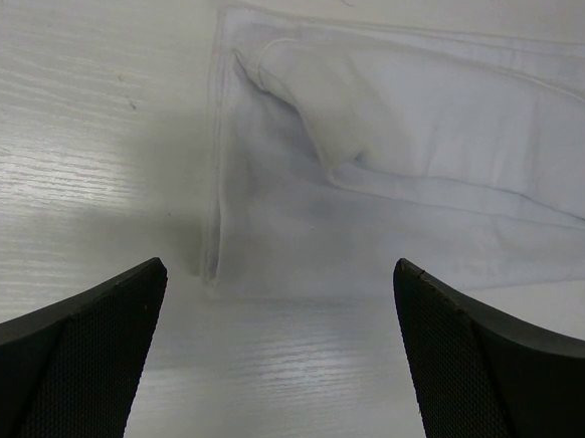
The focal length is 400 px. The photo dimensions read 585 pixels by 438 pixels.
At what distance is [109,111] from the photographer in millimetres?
175

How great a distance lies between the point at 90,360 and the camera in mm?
93

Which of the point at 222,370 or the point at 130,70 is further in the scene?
the point at 222,370

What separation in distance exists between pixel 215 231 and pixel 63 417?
0.119m

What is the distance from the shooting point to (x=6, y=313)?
17.0 cm

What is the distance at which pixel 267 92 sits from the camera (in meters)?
0.197

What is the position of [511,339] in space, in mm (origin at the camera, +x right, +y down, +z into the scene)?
(41, 23, 74)

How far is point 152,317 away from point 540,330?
0.113 metres

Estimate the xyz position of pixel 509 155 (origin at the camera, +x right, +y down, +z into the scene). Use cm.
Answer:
(13.8, -4.1, 25.0)

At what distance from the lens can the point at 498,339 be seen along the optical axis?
0.075 metres

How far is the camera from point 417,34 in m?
0.222

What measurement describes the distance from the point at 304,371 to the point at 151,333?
111 mm

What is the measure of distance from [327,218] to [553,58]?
0.627 feet

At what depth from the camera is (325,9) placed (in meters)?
0.204

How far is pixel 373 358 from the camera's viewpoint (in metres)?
0.233

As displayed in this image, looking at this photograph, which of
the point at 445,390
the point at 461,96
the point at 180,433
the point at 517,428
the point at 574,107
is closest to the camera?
the point at 517,428

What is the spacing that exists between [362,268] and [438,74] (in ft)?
0.396

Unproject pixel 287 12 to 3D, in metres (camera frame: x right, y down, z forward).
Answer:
(-0.002, -0.104, 0.197)

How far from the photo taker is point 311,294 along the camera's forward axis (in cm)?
21.5

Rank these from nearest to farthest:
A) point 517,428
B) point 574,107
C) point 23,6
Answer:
point 517,428
point 23,6
point 574,107

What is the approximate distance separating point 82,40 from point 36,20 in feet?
0.059

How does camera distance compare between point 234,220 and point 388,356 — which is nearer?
point 234,220

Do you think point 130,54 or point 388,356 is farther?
point 388,356
